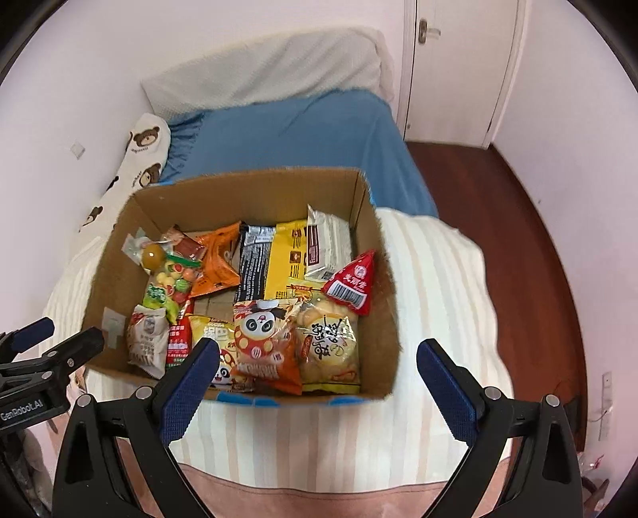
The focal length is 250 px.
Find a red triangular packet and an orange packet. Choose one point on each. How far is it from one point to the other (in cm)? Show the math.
Red triangular packet: at (349, 286), depth ≈ 27.3 cm
Orange packet: at (220, 243), depth ≈ 34.2 cm
Gap across the image ≈ 18.6 cm
Depth gap = 34.2 - 27.3 = 6.9 cm
Straight-line distance = sqrt(gap across the image^2 + depth gap^2) = sqrt(18.6^2 + 6.9^2) = 19.8 cm
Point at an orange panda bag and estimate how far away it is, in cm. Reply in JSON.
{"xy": [264, 324], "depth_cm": 25.1}
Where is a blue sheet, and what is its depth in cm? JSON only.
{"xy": [349, 128], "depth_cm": 109.7}
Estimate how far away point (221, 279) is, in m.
0.325
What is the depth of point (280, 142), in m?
1.075
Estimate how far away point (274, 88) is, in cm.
123.1
